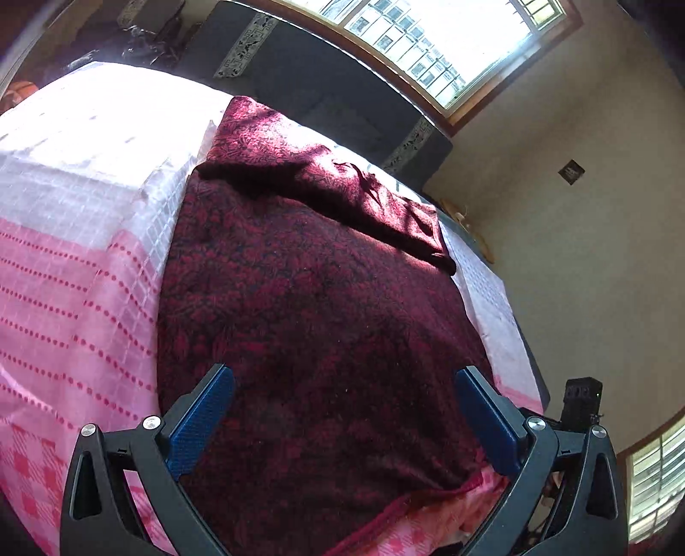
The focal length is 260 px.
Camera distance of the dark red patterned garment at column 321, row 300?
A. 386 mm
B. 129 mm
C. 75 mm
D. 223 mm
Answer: D. 223 mm
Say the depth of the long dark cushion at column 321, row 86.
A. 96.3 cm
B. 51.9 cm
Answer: A. 96.3 cm
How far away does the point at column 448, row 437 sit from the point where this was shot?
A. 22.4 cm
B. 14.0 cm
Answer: A. 22.4 cm
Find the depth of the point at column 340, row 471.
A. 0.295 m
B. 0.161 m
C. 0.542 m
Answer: B. 0.161 m
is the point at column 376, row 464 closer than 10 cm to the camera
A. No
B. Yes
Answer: A. No
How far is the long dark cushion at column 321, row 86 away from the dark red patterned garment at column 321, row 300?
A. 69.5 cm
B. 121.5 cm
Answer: B. 121.5 cm
